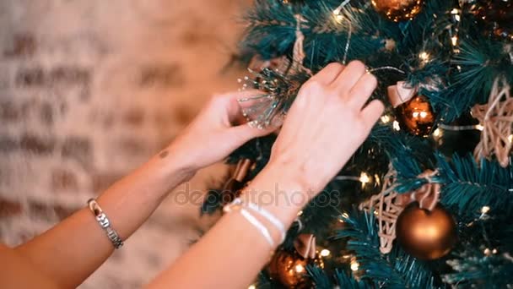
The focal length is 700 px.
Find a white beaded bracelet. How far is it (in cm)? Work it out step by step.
Position in the image: (254, 220)
Edges: (232, 202), (285, 235)
Apparent size = sqrt((285 - 232)**2 + (235 - 202)**2) = 62 px
Real size ~ 5.3 cm
Depth = focal length * real size / apparent size = 700 * 5.3 / 62 = 59.8 cm
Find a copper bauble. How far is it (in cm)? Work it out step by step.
Position in the image: (426, 231)
Edges: (396, 224), (456, 239)
Apparent size = sqrt((456 - 396)**2 + (239 - 224)**2) = 62 px
Real size ~ 6.0 cm
Depth = focal length * real size / apparent size = 700 * 6.0 / 62 = 67.7 cm
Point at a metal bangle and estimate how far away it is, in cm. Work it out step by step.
Position in the image: (105, 223)
Edges: (89, 199), (120, 247)
Apparent size = sqrt((120 - 89)**2 + (247 - 199)**2) = 57 px
Real size ~ 6.5 cm
Depth = focal length * real size / apparent size = 700 * 6.5 / 57 = 79.8 cm
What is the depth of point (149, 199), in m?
0.809
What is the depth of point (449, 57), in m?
0.683
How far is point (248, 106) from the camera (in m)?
0.788
